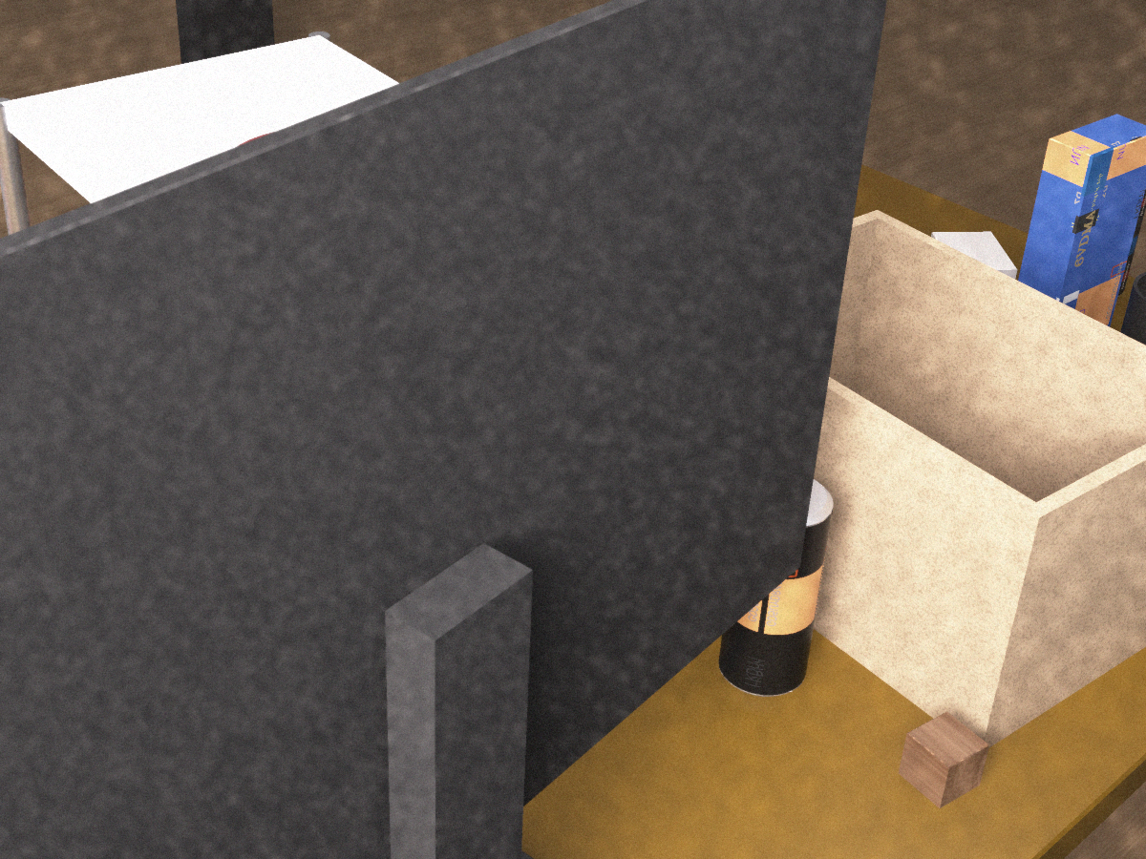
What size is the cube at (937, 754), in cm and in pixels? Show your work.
True size ≈ 5.0 cm
Opposite edges: (910, 731), (976, 786)
Apparent size = sqrt((976 - 910)^2 + (786 - 731)^2) = 86 px
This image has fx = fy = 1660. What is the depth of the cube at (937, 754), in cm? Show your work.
Depth = focal length * true size / apparent size = 1660 * 5.0 / 86 = 96.5 cm
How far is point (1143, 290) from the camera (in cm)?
127.3
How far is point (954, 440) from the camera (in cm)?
116.4
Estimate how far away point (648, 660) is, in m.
0.815
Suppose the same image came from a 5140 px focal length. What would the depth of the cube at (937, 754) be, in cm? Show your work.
Depth = focal length * true size / apparent size = 5140 * 5.0 / 86 = 298.8 cm
